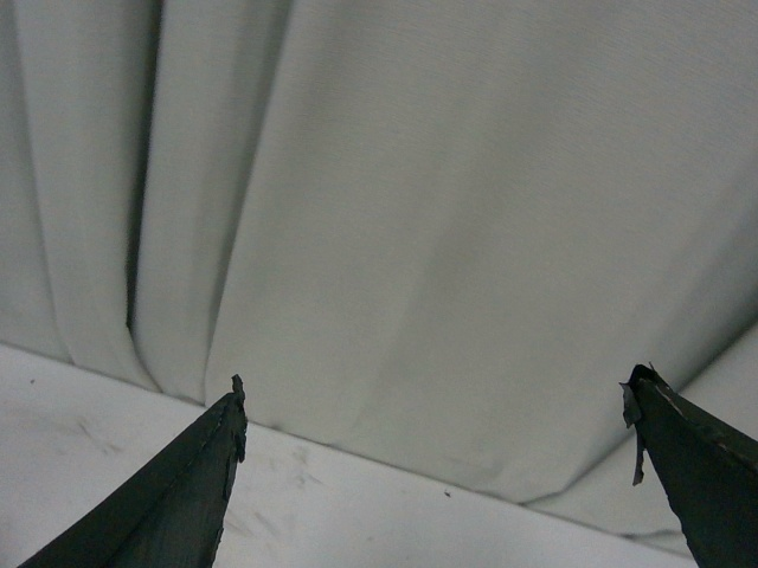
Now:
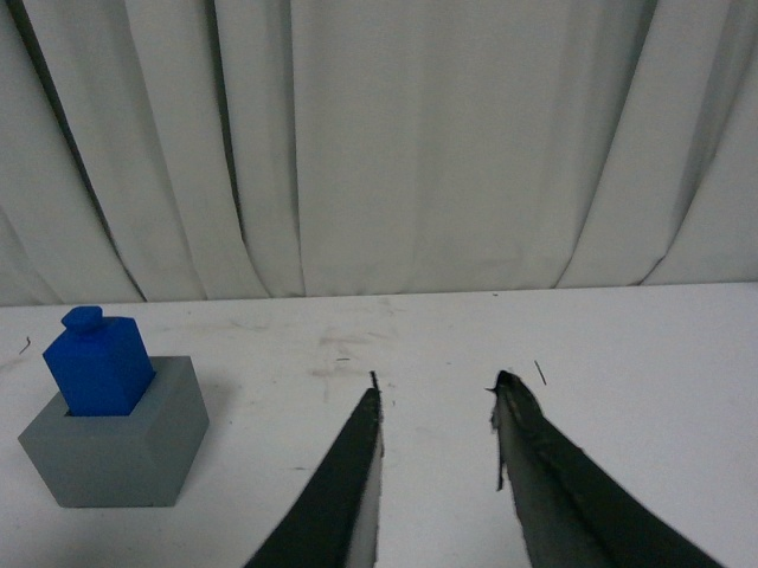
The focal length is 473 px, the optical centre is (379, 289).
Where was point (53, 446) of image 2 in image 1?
out of view
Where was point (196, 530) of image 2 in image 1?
out of view
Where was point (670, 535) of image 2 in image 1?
on the gripper
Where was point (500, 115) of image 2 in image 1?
[540, 308]
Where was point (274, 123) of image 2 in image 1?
[209, 202]
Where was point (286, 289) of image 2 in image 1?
[179, 390]
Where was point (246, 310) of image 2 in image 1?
[113, 406]
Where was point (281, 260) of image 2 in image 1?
[178, 363]
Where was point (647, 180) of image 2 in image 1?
hidden
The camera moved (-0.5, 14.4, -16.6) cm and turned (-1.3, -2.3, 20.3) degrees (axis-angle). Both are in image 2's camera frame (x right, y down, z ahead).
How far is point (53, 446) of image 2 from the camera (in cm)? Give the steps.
Match in image 1: out of view, so can't triangulate
Depth by eye ≈ 32.8 cm
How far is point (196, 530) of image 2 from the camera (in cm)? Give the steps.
Match in image 1: out of view, so can't triangulate
Depth by eye ≈ 34.5 cm
